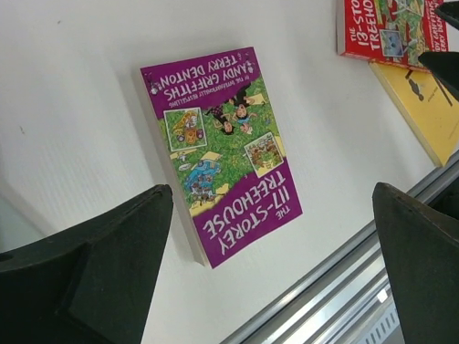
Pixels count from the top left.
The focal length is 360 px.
Query: Please say whether the yellow book near [438, 119] appears left or right of the purple book near [211, 103] in the photo.
Result: right
Query: Down or up in the picture: which way must the yellow book near [438, 119] go to end up at the cover near [389, 23]?
Result: up
Query: State whether the purple book near [211, 103] lies to the right or left of the cover near [389, 23] as seen in the image.
Result: left
Query: Is the purple book near [211, 103] farther from the camera than the yellow book near [438, 119]? Answer farther if so, closer if not.
Result: closer
Query: Looking from the cover near [389, 23] in the image, is the purple book near [211, 103] up or down?
Result: down
